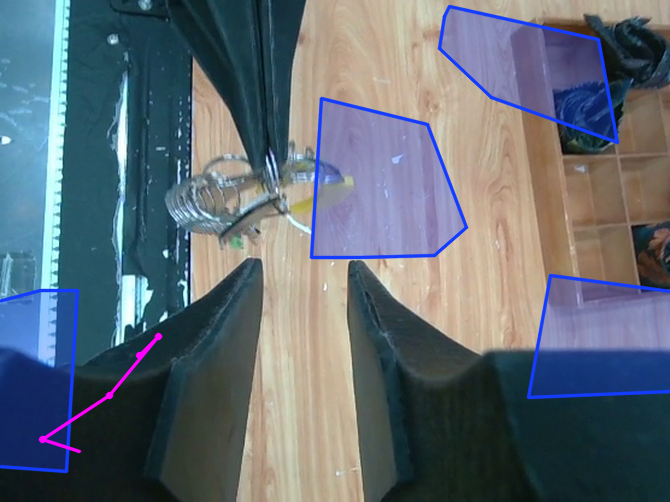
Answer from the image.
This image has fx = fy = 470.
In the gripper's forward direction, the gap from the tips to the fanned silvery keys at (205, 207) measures 0.060 metres.
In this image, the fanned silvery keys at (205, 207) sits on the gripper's left.
